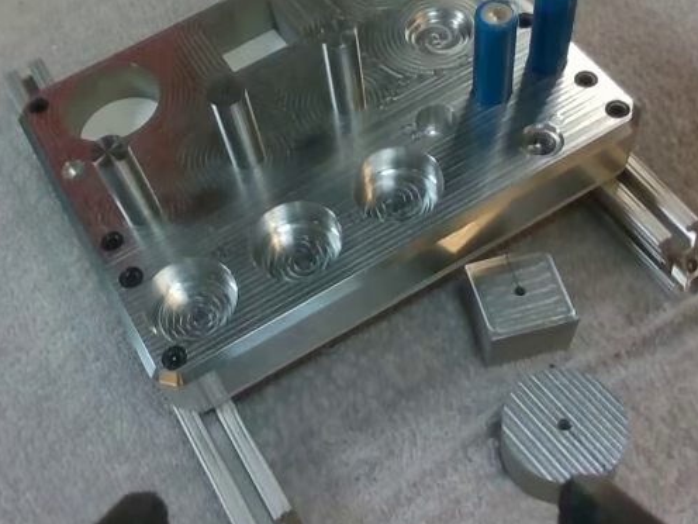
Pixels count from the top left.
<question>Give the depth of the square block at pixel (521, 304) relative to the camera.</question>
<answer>37.6 cm</answer>
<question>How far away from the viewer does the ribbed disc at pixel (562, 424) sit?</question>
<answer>34.8 cm</answer>
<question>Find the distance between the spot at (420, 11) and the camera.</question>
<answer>43.3 cm</answer>
